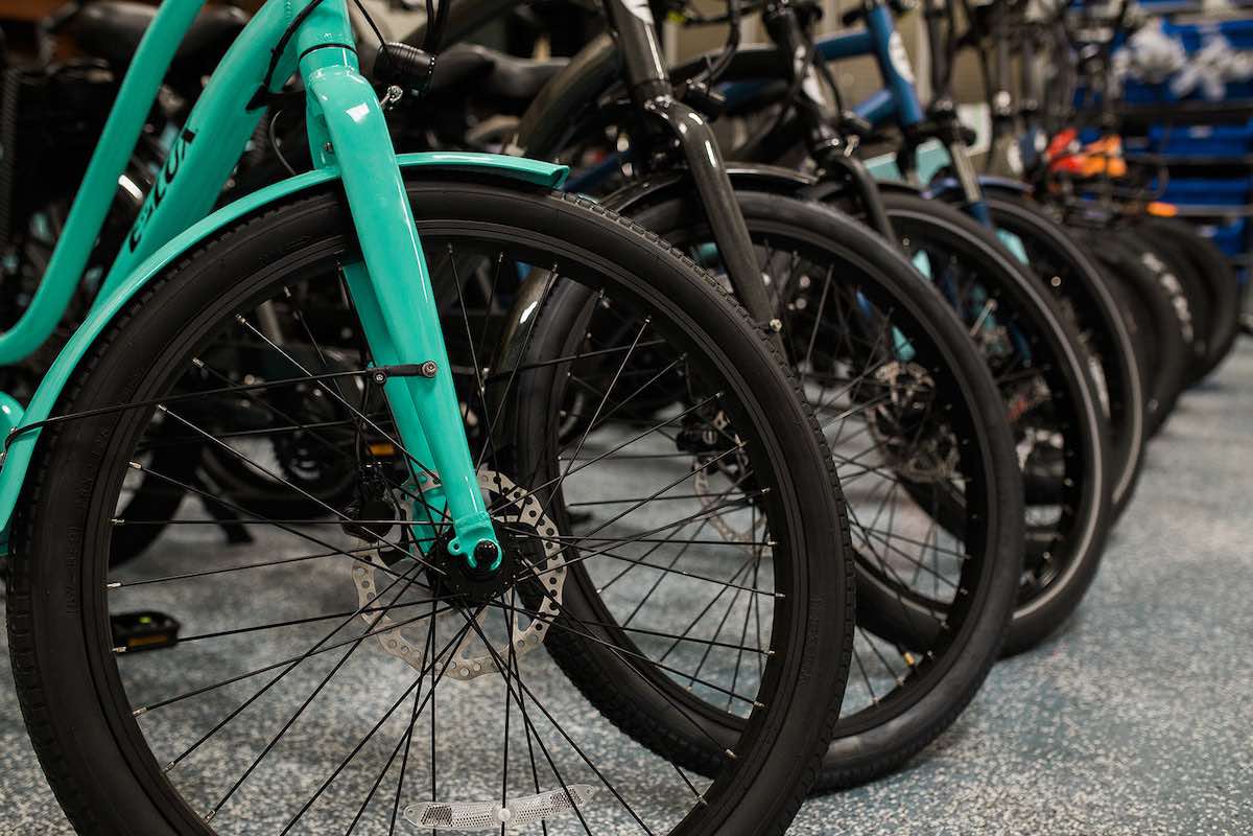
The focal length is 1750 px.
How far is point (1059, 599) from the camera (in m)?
2.35
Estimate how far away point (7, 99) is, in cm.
257.6
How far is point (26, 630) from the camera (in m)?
1.49
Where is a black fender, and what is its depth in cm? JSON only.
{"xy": [682, 184], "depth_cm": 191.3}
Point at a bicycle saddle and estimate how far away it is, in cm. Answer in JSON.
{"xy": [493, 73], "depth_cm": 260.6}
